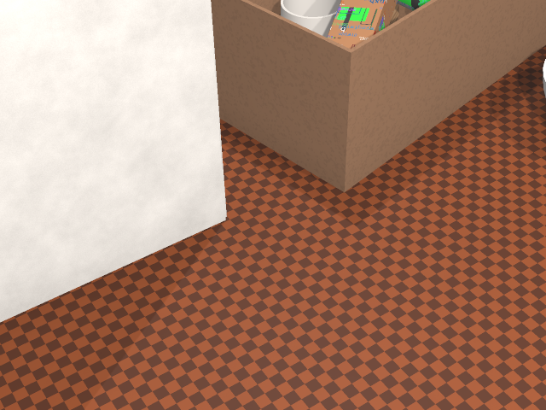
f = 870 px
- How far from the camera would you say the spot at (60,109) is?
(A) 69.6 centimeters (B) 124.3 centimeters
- A
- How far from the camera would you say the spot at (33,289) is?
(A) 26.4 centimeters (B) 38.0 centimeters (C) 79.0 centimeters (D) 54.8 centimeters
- C
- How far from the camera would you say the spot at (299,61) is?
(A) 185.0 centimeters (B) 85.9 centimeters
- B
